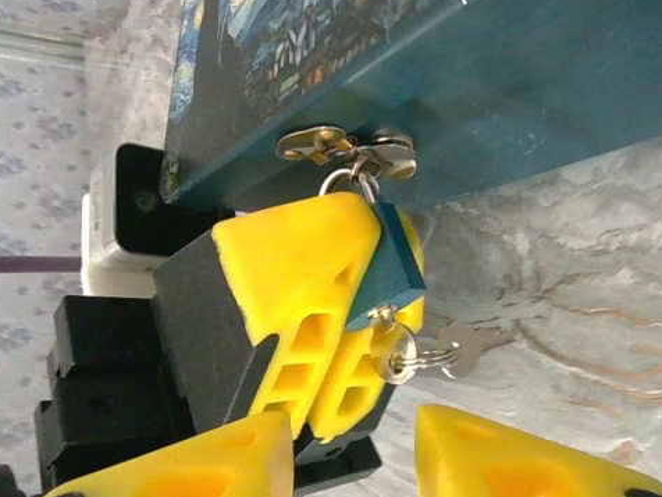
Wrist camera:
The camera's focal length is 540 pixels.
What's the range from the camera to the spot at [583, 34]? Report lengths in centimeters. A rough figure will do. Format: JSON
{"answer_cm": 8}
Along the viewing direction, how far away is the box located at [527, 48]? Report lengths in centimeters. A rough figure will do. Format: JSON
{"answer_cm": 9}
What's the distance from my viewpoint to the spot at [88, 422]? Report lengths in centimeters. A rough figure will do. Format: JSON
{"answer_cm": 14}
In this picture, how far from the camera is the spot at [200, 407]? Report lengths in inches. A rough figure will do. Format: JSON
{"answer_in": 5}
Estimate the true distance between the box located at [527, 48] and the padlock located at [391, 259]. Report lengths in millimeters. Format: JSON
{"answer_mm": 56}
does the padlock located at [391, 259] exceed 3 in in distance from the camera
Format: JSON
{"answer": true}
